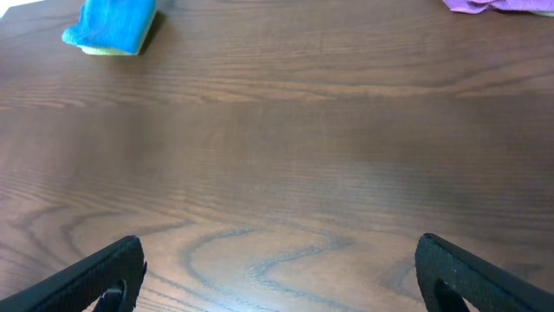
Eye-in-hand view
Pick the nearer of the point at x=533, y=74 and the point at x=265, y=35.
The point at x=533, y=74.
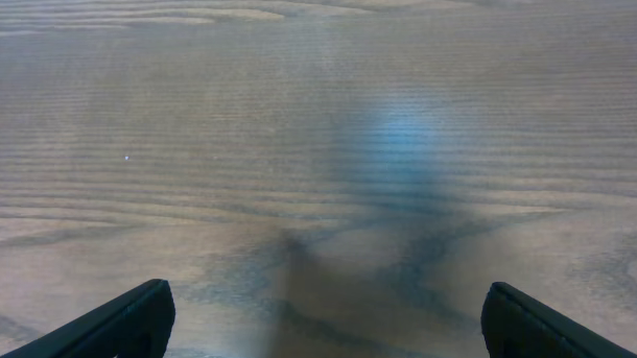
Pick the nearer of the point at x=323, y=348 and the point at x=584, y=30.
The point at x=323, y=348.
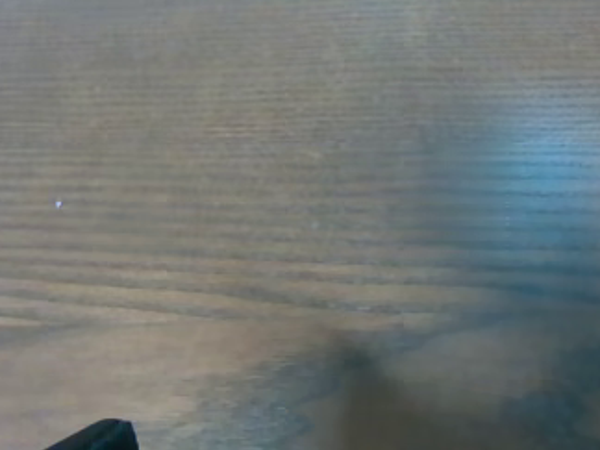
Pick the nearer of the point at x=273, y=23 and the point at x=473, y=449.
The point at x=473, y=449.
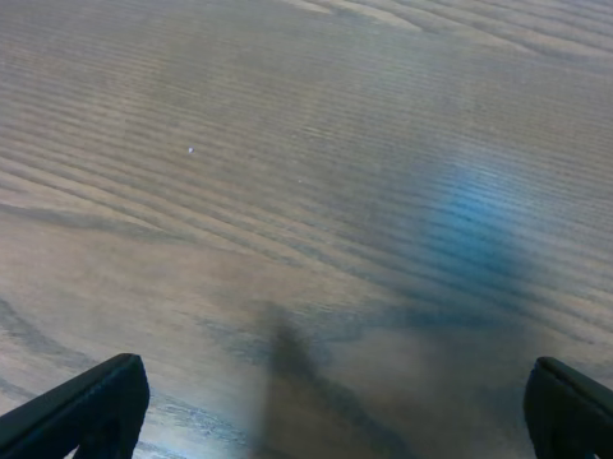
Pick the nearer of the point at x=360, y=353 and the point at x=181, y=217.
The point at x=360, y=353.
